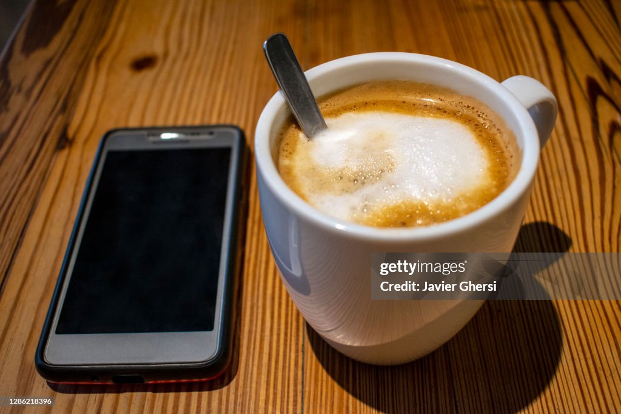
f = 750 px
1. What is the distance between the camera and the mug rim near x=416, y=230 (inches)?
8.9 inches or so.
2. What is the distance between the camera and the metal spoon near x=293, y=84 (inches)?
10.7 inches or so.
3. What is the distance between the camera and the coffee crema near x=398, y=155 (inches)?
10.7 inches or so.
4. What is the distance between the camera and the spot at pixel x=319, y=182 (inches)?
10.6 inches or so.
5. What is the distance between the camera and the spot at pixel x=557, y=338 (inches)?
11.7 inches or so.
